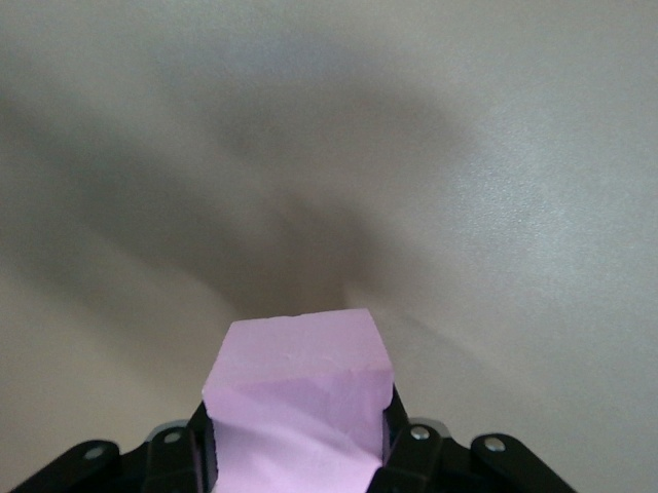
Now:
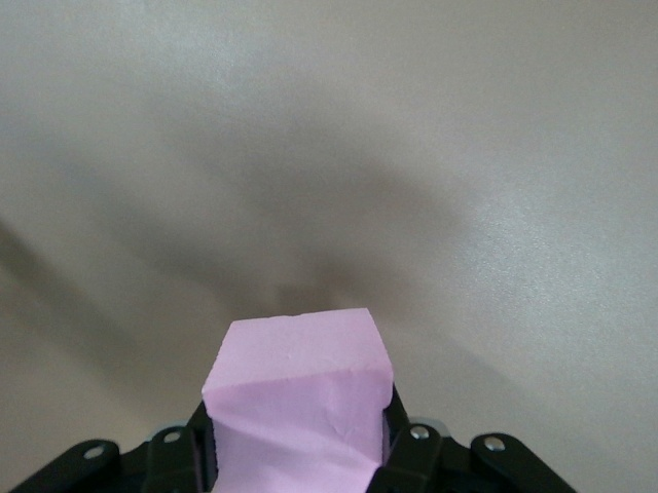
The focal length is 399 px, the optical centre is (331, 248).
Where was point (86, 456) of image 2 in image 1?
on the gripper
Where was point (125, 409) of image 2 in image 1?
[71, 339]
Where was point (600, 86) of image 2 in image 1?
out of view
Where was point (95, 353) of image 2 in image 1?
[29, 277]
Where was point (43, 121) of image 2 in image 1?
out of view
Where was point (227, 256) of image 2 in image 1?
[180, 162]
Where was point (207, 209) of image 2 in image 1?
[152, 100]
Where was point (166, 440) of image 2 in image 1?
on the gripper
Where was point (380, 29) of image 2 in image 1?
out of view
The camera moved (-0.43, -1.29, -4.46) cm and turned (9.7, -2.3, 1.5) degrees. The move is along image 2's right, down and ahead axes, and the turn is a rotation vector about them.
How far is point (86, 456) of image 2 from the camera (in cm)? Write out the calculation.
Match in image 1: it moves with the camera, so can't triangulate
Depth by eye ≈ 10.1 cm
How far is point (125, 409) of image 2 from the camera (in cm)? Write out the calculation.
Match in image 1: (71, 339)
Lens distortion: small
Without the rotation = (71, 339) rotated by (-9.7, 2.3, -1.5) degrees = (83, 417)
Disparity in x = 83 - 125 = -42 px
Pixels from centre = 83 - 331 = -248 px
Depth = (focal length · move right - pixels from centre · move ahead) / disparity = (399 · (-0.43) - (-248) · (-4.46)) / (-42) = (-171.57 - 1106.08) / (-42) = -1277.65 / (-42) = 30.4 cm
